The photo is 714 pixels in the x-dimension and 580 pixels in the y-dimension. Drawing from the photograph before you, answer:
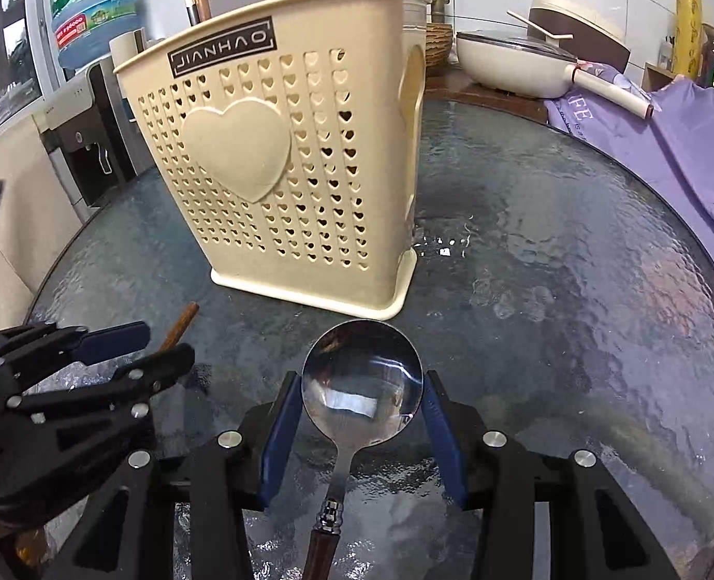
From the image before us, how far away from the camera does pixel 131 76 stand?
3.74 inches

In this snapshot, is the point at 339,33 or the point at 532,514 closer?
the point at 532,514

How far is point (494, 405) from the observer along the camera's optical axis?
136 mm

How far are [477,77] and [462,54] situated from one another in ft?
0.21

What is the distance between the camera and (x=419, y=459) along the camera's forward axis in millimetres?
123

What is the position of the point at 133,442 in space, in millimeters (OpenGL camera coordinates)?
(-76, -51, -79)

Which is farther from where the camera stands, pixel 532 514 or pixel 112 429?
pixel 112 429

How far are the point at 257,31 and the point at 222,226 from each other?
109mm

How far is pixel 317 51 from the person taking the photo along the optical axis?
7.7 cm

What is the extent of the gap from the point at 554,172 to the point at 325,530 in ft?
1.23

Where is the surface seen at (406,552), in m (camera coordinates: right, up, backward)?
(0.020, -0.106, -0.095)

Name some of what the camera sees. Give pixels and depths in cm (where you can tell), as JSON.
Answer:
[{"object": "white pan", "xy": [510, 66], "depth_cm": 45.4}, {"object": "beige utensil holder", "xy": [283, 179], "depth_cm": 12.4}, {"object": "steel spoon", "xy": [363, 370], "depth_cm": 11.7}, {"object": "purple floral cloth", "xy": [671, 158]}]

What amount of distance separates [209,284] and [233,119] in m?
0.13

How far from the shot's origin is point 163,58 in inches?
3.40

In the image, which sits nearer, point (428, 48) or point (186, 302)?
point (186, 302)

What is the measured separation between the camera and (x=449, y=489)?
7.1 cm

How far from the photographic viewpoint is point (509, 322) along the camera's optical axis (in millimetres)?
167

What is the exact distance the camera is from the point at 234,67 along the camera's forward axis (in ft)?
0.28
